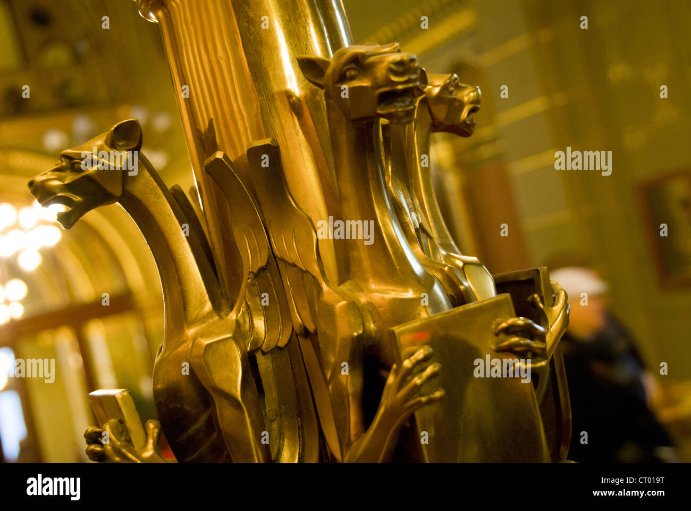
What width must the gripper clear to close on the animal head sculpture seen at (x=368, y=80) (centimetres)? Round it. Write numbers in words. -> Nine centimetres.
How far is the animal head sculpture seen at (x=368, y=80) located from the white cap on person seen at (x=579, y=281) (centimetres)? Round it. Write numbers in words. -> Two hundred eighty-five centimetres.
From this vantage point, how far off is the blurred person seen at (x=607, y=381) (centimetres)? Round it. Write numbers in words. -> Three hundred thirty-seven centimetres.
